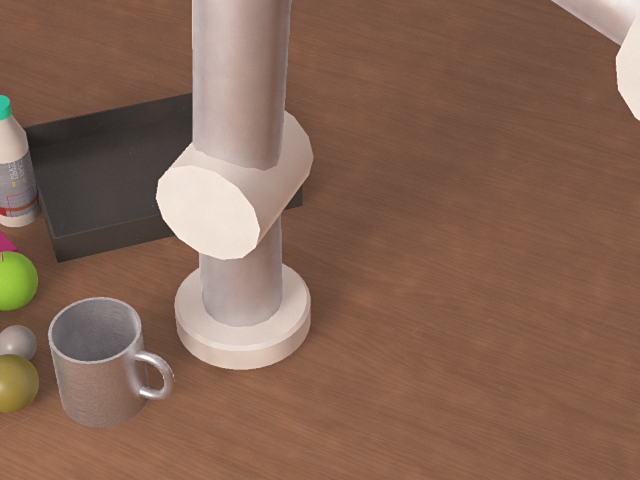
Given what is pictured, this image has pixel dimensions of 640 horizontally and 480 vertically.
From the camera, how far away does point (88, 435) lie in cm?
118.4

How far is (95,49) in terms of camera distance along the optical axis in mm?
1679

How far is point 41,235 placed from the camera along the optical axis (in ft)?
4.58

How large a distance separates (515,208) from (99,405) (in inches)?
21.56

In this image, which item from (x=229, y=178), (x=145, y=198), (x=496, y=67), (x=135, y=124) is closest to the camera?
(x=229, y=178)

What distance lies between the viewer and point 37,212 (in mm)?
1417

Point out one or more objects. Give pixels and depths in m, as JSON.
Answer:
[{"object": "ball", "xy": [17, 382], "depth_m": 1.171}]

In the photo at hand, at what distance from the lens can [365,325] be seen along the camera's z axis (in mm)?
1295

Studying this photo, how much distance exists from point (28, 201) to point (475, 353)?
0.53 metres

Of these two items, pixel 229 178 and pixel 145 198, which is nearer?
pixel 229 178

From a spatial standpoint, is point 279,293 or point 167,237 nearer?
point 279,293

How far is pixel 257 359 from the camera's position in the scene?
123.6cm

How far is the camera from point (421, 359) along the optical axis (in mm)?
1260

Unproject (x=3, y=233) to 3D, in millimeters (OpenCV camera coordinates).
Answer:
(-346, -7, 1347)

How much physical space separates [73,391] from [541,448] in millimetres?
448

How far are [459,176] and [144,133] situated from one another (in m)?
0.39

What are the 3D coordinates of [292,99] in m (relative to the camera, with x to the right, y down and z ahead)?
(-0.036, -0.182, 1.596)

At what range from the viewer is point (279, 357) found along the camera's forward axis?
1249 mm
